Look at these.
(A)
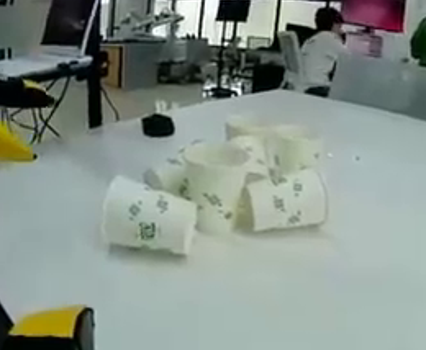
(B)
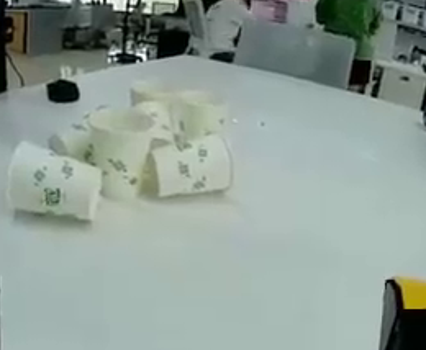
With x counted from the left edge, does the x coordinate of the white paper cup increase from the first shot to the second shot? No.
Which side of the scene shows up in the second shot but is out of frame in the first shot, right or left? Right.
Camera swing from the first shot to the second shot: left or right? Right.
